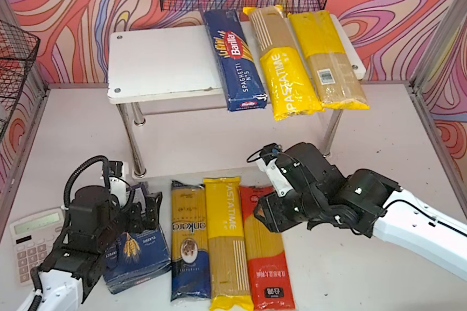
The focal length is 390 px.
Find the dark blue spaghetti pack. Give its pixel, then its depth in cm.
(243, 82), 69.9 cm
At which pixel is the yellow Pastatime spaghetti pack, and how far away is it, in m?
(230, 289), 0.820 m
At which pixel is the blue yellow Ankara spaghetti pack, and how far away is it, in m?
(190, 256), 0.867 m
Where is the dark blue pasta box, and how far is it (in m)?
(131, 258), 0.819 m
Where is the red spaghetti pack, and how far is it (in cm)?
(271, 286), 82.2 cm
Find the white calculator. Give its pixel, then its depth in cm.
(33, 236), 89.4 cm
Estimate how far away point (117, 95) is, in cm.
73.4
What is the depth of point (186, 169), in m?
0.962
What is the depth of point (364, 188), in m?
0.543
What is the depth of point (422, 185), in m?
1.018
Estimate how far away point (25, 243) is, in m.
0.886
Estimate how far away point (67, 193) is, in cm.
62.3
